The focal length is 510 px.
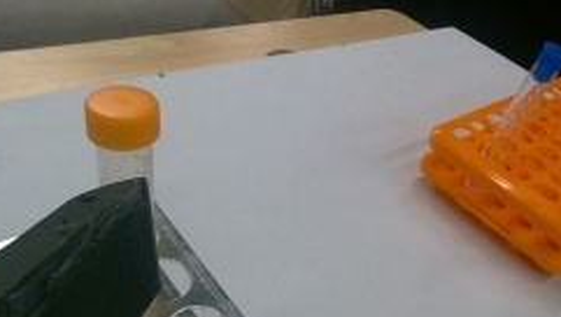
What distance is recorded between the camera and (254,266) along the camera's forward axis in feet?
0.909

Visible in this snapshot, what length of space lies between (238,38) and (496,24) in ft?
3.045

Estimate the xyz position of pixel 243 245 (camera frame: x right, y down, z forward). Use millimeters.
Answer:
(-20, 49, 289)

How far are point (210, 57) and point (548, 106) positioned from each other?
0.310 meters

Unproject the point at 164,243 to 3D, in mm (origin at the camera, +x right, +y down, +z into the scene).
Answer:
(-41, 30, 185)

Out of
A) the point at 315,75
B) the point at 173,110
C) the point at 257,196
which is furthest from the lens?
the point at 315,75

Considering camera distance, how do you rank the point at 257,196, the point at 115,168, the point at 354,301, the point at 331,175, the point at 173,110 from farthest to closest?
the point at 173,110 > the point at 331,175 > the point at 257,196 > the point at 354,301 > the point at 115,168

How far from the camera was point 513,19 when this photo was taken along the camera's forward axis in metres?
1.190

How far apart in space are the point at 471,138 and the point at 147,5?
1.967 m

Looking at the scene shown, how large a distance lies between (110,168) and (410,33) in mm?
556

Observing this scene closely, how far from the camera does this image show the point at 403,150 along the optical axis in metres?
0.393

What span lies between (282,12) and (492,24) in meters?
0.905

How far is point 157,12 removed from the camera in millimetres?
2073

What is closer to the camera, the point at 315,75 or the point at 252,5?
the point at 315,75

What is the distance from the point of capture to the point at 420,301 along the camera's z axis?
274 millimetres

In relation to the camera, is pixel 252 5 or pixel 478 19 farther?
pixel 252 5

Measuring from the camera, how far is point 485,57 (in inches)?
22.76

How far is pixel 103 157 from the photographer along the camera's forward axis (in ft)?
0.525

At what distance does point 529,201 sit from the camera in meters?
0.285

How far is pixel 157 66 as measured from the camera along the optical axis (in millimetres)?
474

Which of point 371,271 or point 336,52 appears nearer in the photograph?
point 371,271

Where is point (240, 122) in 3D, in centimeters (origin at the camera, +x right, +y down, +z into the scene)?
(-2.8, -2.6, 38.7)

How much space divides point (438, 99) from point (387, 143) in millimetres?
110
